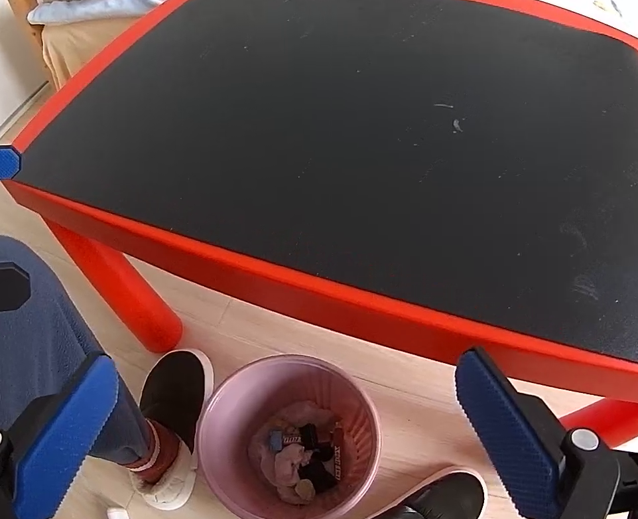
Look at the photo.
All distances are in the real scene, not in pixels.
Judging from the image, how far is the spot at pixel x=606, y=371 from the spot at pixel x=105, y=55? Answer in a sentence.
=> It comes to 58.0cm.
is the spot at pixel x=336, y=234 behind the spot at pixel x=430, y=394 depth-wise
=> no
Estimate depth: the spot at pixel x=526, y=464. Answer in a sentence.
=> It's 7.2cm away.
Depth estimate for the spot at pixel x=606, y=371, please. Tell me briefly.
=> 18.8cm from the camera.
